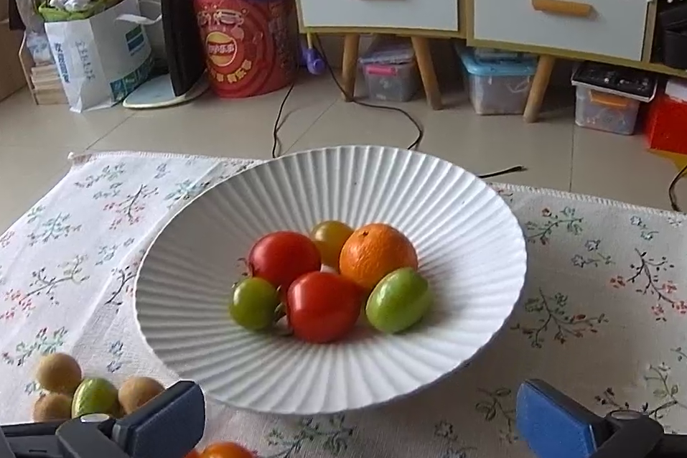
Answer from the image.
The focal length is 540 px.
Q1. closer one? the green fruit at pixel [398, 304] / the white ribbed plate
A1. The green fruit.

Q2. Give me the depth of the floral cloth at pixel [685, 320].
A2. 26.9 cm.

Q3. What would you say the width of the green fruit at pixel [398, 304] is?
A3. 3.3 cm.

